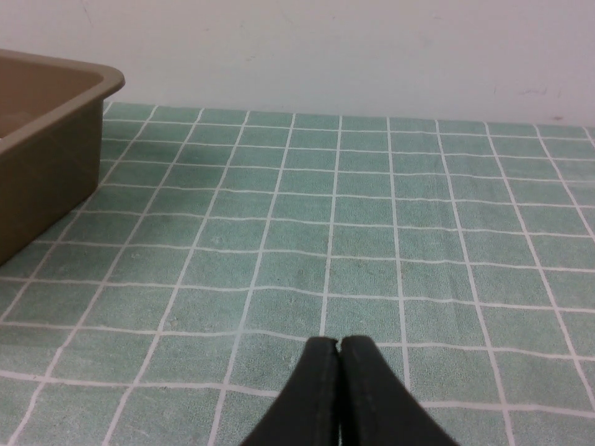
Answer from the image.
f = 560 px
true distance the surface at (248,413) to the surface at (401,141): 33.4 cm
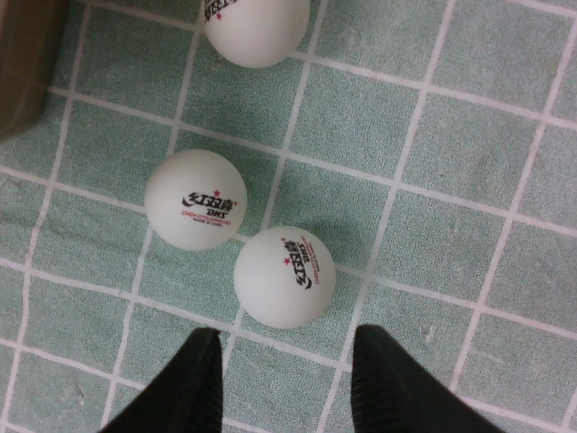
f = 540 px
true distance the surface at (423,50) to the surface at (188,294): 14.3 cm
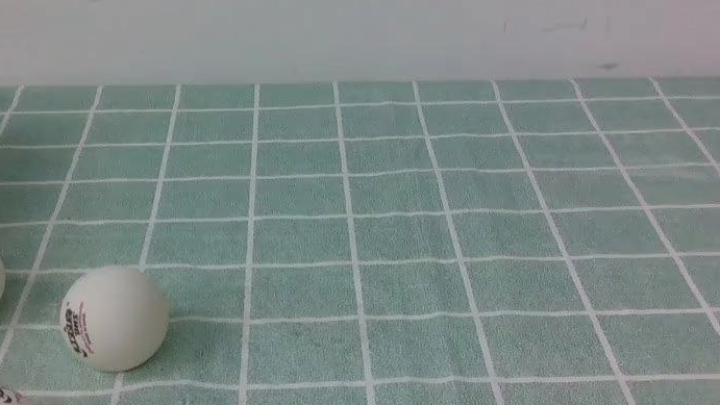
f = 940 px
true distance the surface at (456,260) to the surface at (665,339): 9.5 cm
